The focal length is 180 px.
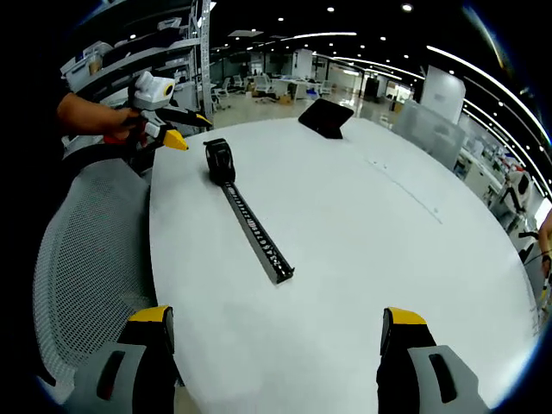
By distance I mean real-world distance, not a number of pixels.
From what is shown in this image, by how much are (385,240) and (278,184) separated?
23.6cm

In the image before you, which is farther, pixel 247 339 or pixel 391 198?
pixel 391 198

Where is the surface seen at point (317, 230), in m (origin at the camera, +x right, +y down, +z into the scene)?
(0.064, 0.018, 0.289)

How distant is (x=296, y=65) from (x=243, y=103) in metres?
2.345

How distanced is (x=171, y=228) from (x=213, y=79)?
230.77 inches

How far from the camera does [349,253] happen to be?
26.2 centimetres

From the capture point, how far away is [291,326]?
0.617 feet

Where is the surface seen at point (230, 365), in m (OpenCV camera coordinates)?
(-0.052, 0.161, 0.150)

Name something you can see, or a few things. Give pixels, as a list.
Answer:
- grey mesh chair [78,259]

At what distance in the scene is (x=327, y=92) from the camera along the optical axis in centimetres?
440.8

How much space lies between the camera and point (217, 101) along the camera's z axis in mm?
3901

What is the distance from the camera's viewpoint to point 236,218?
0.989 ft

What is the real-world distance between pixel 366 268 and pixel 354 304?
6.0 cm

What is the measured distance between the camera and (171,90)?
0.250m

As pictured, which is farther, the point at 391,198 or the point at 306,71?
the point at 306,71

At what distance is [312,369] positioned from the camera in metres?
0.151

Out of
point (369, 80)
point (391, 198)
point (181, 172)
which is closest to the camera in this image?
point (391, 198)

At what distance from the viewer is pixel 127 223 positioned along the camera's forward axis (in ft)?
0.829
